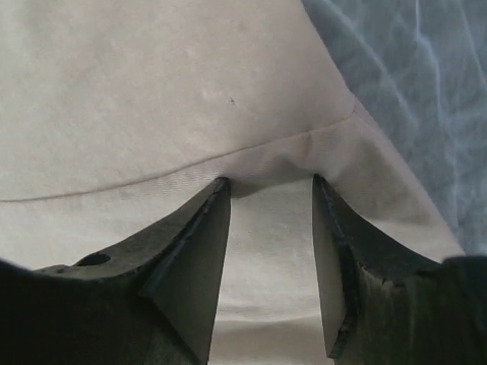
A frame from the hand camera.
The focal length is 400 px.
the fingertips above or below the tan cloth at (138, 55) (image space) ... below
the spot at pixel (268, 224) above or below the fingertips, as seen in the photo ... below
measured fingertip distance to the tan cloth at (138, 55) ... 65 mm
